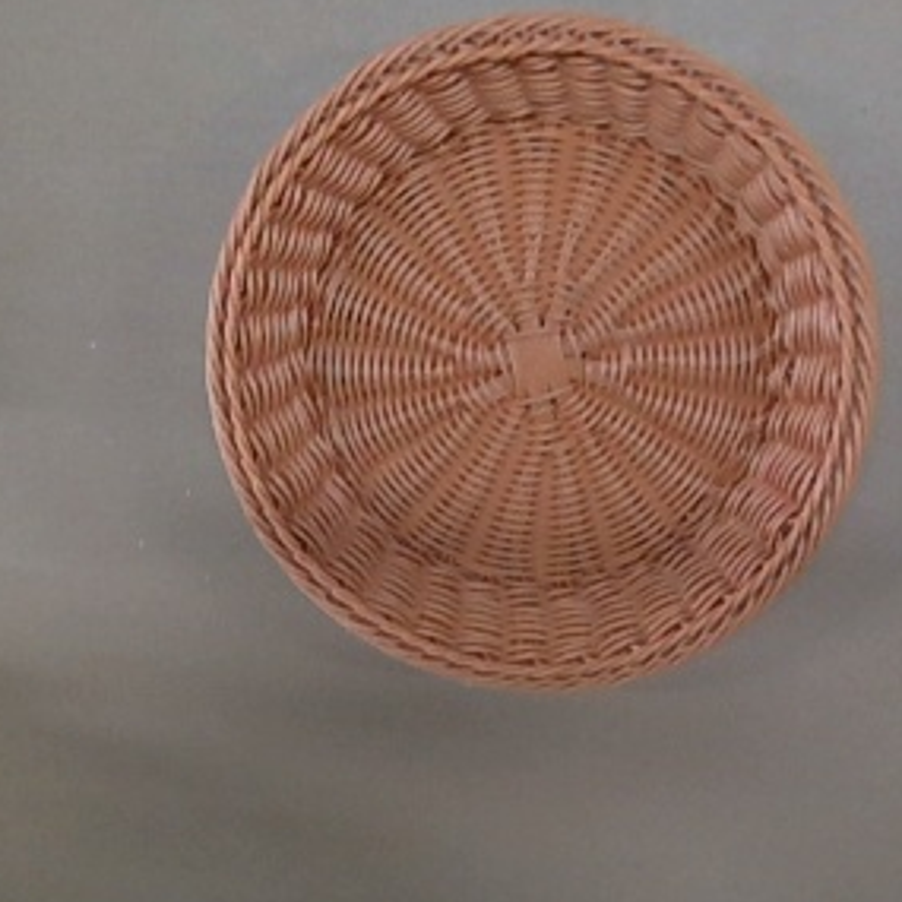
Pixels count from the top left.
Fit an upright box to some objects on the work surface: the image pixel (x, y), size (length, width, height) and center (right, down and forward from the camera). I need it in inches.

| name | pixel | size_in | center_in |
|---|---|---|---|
| round wicker basket | [542, 349] | [11.1, 11.1, 2.1] | [1.6, -1.6, 22.2] |

